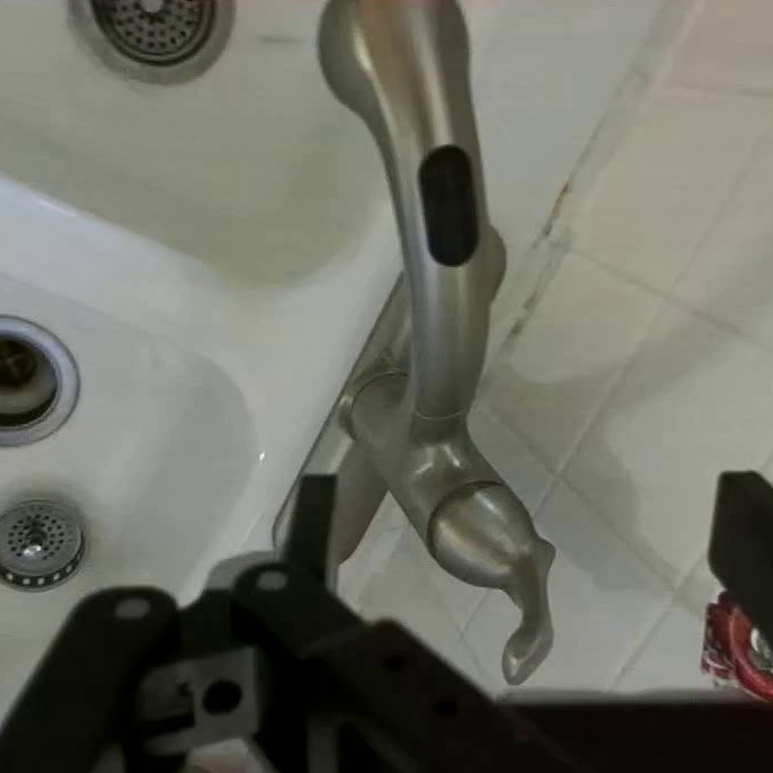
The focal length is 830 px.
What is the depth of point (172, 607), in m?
0.113
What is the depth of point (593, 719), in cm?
9.3
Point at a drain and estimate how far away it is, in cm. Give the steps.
Pixel: (36, 533)
Opposite edges: (34, 500), (34, 589)
Apparent size = 589 - 500 = 89 px
True size ≈ 7.6 cm
Distance from the camera = focal length × true size / apparent size = 830 × 7.6 / 89 = 70.9 cm
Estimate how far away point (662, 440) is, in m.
0.398
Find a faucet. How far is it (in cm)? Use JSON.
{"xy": [391, 41], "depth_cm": 27.0}
